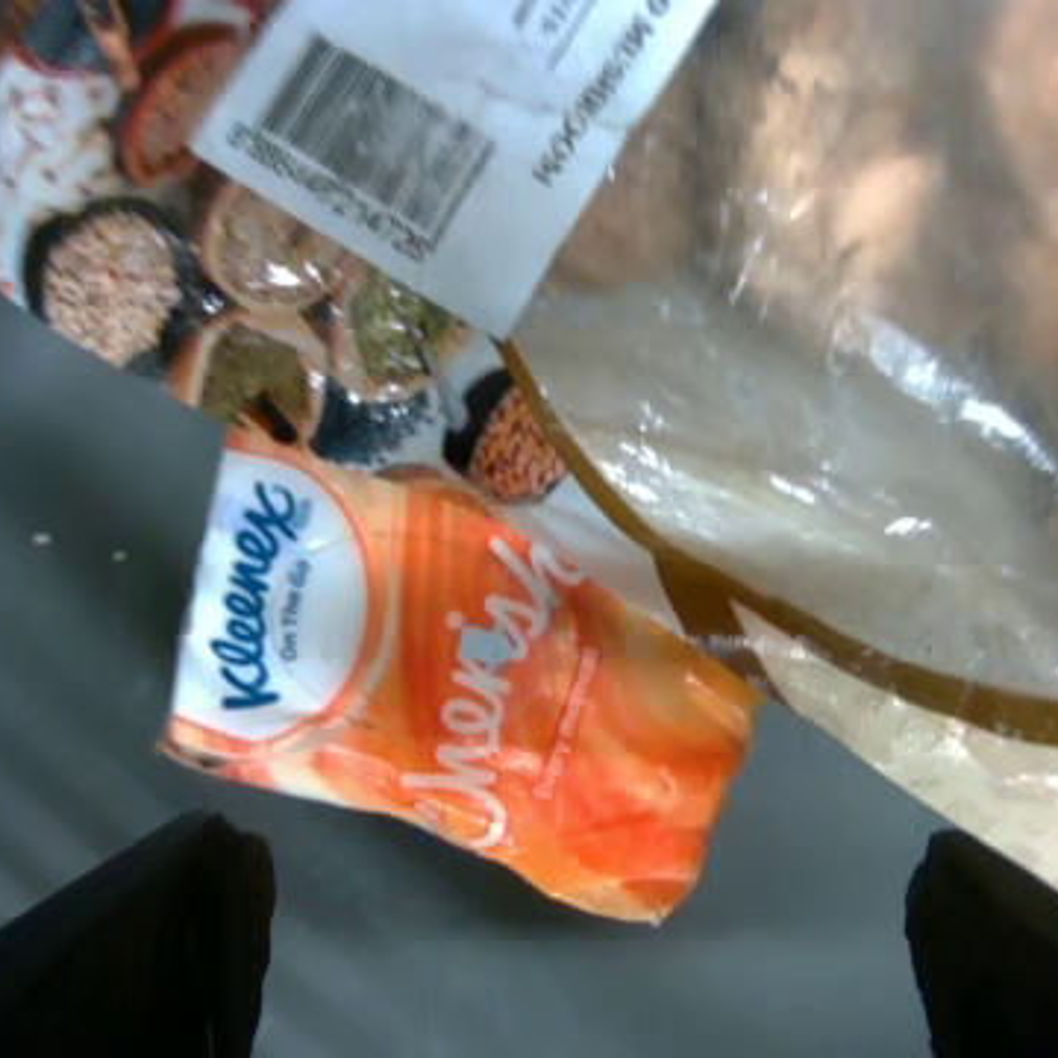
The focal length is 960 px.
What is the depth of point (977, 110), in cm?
9.6
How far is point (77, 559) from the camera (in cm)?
14.9
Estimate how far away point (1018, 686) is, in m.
0.11
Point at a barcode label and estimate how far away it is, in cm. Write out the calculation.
Position in the image: (348, 116)
Edges: (288, 78), (467, 192)
Apparent span = √((467 - 288)² + (192 - 78)²) = 212 px
Real span ≈ 2.2 cm
Depth = focal length × real span / apparent span = 960 × 2.2 / 212 = 10.0 cm
